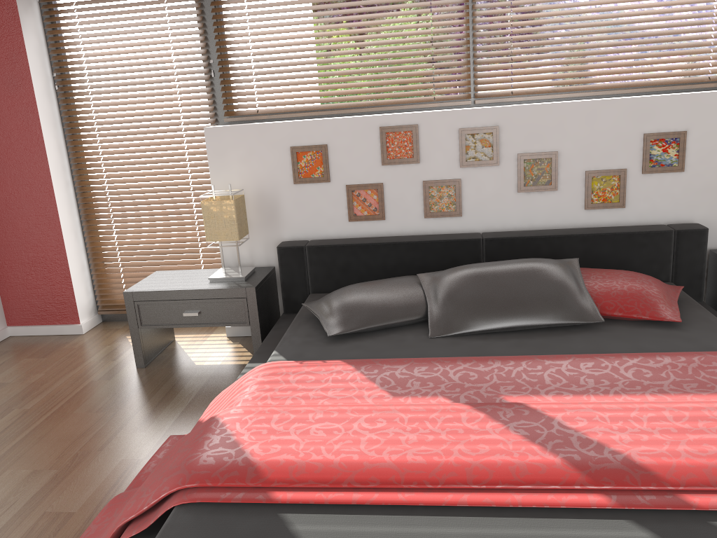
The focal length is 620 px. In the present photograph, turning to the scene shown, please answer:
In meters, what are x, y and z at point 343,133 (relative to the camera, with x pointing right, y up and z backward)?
(-0.08, 0.71, -3.27)

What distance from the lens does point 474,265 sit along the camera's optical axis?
9.02 ft

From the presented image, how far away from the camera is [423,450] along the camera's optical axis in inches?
65.5

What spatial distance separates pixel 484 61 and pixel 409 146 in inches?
25.4

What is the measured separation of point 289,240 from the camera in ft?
11.4

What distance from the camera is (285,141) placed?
10.9 ft

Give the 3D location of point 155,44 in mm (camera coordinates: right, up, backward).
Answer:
(-1150, 1274, -3524)

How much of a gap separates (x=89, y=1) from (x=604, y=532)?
365cm

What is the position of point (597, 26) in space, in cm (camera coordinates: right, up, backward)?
(127, 129, -330)

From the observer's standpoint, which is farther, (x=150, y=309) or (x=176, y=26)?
(x=176, y=26)

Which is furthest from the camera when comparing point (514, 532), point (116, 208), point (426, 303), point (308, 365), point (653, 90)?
point (116, 208)

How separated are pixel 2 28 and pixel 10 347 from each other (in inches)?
72.1

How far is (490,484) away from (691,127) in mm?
2364

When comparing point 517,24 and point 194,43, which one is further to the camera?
point 194,43

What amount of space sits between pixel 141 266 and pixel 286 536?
2805 millimetres

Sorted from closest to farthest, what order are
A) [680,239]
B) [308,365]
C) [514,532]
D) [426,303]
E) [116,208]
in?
[514,532], [308,365], [426,303], [680,239], [116,208]

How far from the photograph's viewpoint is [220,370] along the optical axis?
3183 mm

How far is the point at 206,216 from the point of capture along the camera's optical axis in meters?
3.17

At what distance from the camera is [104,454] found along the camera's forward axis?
2463 mm

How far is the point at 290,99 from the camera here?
3.59m

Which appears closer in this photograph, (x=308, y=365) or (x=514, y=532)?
(x=514, y=532)

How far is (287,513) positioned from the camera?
1529 millimetres

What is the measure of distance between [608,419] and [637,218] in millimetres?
1767
